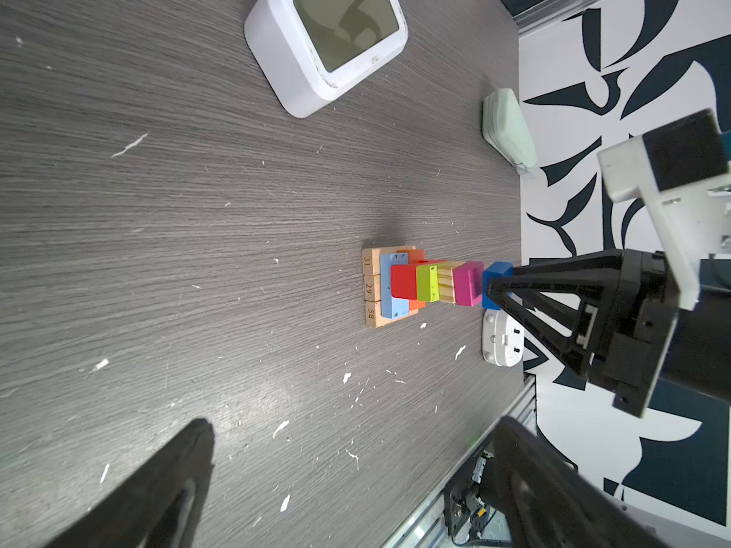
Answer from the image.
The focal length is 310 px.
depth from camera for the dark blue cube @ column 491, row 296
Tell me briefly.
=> Maybe 23.6 cm.
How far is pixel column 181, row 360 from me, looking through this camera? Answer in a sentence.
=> Pixel column 181, row 360 sits about 19.1 cm away.
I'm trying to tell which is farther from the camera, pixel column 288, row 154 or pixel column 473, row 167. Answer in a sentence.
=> Pixel column 473, row 167 is farther.
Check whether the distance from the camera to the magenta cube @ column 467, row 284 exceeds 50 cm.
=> No
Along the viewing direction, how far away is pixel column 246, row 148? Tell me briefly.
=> About 21.8 cm.
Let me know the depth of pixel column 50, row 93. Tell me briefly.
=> Around 14.1 cm.
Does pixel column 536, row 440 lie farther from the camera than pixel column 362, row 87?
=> No
